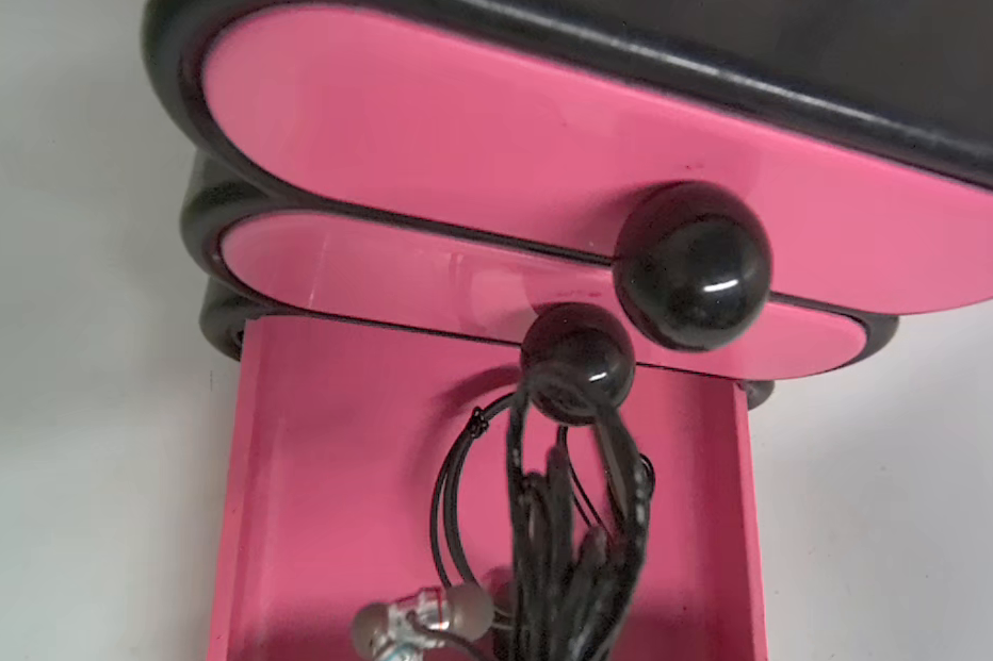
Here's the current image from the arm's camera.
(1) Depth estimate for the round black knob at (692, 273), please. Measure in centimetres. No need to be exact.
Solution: The depth is 13cm.
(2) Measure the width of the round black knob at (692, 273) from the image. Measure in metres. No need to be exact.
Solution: Just about 0.03m.
